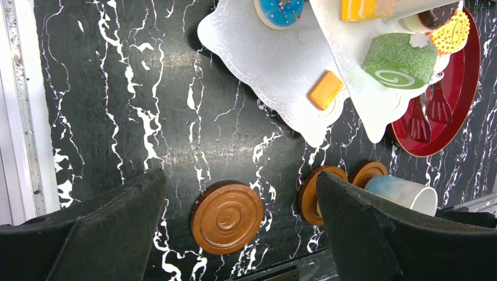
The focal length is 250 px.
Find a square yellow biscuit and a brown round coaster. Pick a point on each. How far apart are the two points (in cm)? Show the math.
Square yellow biscuit: at (325, 91), depth ≈ 38.9 cm
Brown round coaster: at (228, 212), depth ≈ 36.8 cm
Offset in the image plane ≈ 23.3 cm
Depth offset = 38.9 - 36.8 = 2.1 cm
Straight-line distance = √(offset in the image plane² + depth offset²) = √(23.3² + 2.1²) = 23.4 cm
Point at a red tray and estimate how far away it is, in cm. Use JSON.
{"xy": [459, 81], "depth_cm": 57.3}
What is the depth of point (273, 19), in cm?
30.8
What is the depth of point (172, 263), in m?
0.353
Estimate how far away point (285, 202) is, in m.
0.421
